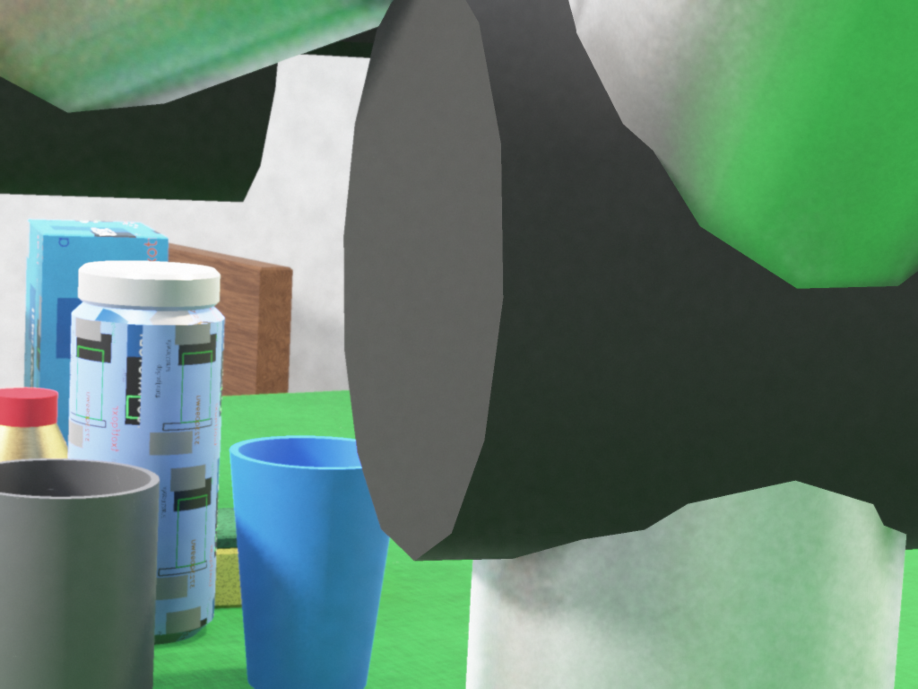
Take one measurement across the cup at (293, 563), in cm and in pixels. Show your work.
Real span ≈ 5.6 cm
Opposite edges: (240, 568), (385, 557)
Span in pixels = √((385 - 240)² + (568 - 557)²) = 145 px
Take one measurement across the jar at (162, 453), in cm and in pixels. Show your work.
Real span ≈ 6.2 cm
Opposite edges: (68, 450), (219, 455)
Span in pixels = √((219 - 68)² + (455 - 450)²) = 151 px
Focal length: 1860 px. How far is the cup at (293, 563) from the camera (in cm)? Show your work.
Depth = focal length · real span / span in pixels = 1860 · 5.6 / 145 = 71.8 cm
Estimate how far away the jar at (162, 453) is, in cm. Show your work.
Depth = focal length · real span / span in pixels = 1860 · 6.2 / 151 = 76.4 cm
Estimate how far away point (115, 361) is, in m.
0.743
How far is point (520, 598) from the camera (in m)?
0.314
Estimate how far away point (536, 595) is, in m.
0.311
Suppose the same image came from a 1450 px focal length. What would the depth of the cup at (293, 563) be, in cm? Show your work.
Depth = focal length · real span / span in pixels = 1450 · 5.6 / 145 = 56.0 cm
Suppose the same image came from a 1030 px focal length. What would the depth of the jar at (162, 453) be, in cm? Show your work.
Depth = focal length · real span / span in pixels = 1030 · 6.2 / 151 = 42.3 cm
